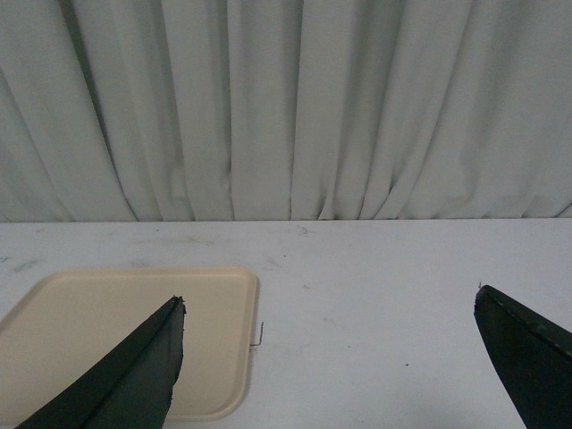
how far ahead of the gripper tips is the plate located at 98,326 along its axis Roughly 22.9 cm
Gripper needs to face the plate located at 98,326. What's the shift across and up/down? Left 23.7 cm; down 25.8 cm
